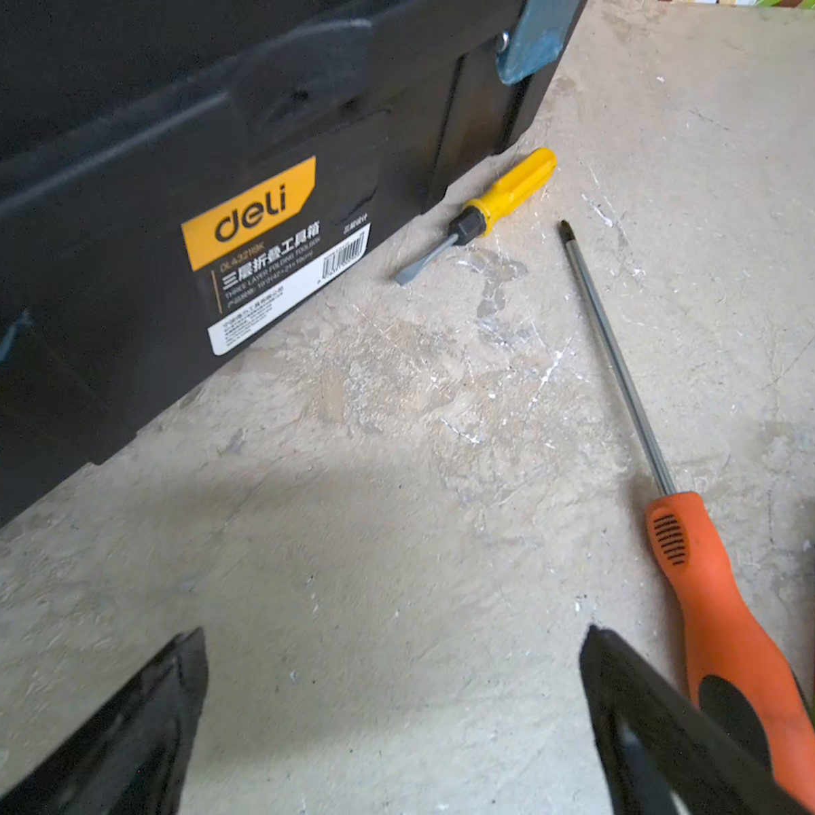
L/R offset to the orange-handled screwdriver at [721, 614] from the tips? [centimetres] The sideways correction needed to align the end effector with the orange-handled screwdriver at [721, 614] is 11.4 centimetres to the right.
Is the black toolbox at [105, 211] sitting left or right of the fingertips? Aligning the TCP with the black toolbox at [105, 211] requires a shift to the left.
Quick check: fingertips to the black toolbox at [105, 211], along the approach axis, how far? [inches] Along the gripper's pointing direction, the black toolbox at [105, 211] lies ahead of the fingertips by 1.6 inches.
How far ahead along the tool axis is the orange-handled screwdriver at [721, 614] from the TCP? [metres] Depth-wise, along the approach, the orange-handled screwdriver at [721, 614] lies in front of the fingers by 0.050 metres.
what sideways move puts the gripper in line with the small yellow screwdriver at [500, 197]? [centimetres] With respect to the gripper tips, the lateral displacement of the small yellow screwdriver at [500, 197] is 5.3 centimetres to the right.
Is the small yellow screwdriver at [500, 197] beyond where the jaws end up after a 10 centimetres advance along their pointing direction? Yes
